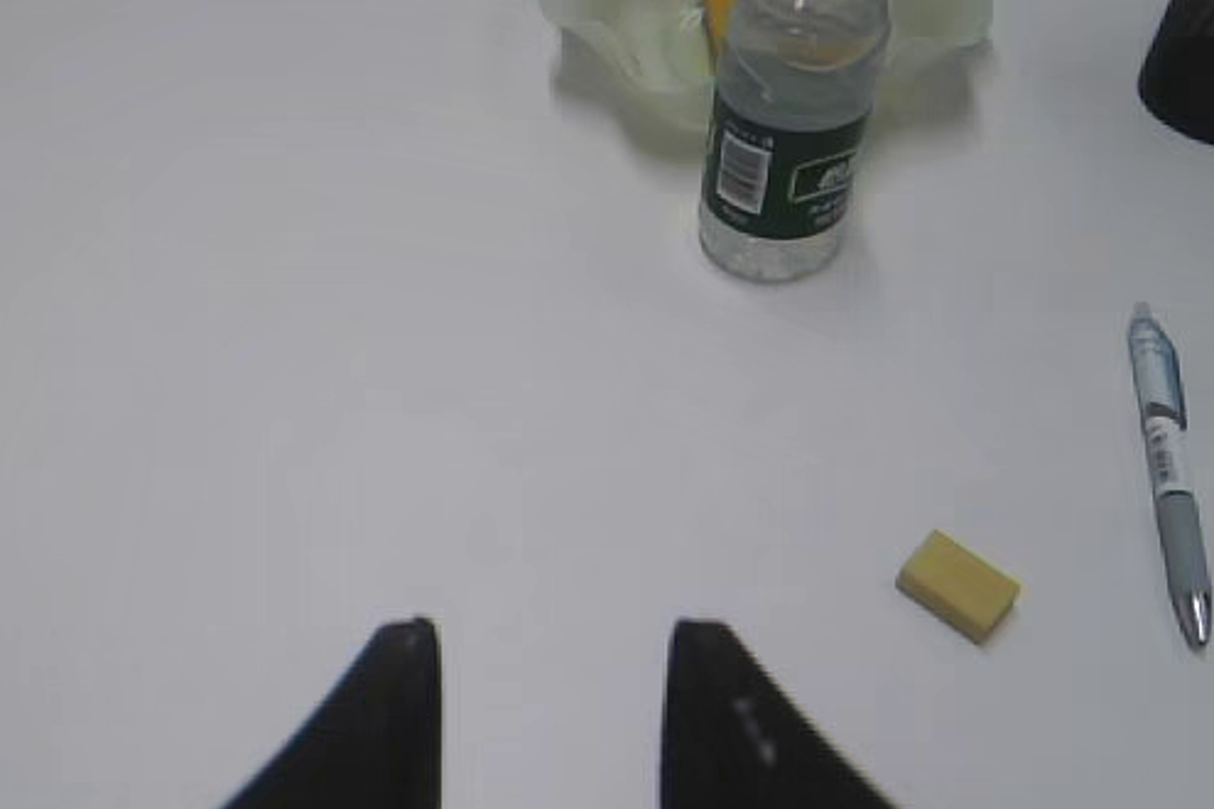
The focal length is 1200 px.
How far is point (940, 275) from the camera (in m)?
0.490
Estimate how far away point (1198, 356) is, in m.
0.458
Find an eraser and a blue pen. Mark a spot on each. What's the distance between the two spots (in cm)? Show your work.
Eraser: pixel (957, 584), depth ~ 38.5 cm
Blue pen: pixel (1173, 479), depth ~ 41.2 cm
Offset across the image ~ 8.8 cm
Depth offset = 41.2 - 38.5 = 2.7 cm
Total distance = sqrt(offset across the image**2 + depth offset**2) = sqrt(8.8**2 + 2.7**2) = 9.2 cm
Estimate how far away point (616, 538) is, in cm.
41.3
